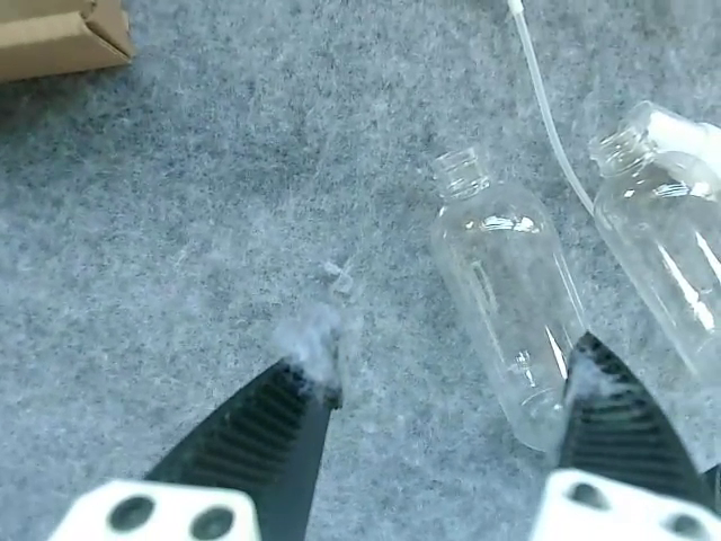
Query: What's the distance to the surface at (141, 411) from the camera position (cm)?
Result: Somewhere near 18.9 centimetres.
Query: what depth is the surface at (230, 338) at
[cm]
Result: Roughly 19.0 centimetres.
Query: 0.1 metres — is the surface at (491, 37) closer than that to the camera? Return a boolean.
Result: false
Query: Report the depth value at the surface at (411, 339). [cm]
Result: Somewhere near 20.0 centimetres.
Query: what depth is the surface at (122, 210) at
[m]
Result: Estimated at 0.177 metres.
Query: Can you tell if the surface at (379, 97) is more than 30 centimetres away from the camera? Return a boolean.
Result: false
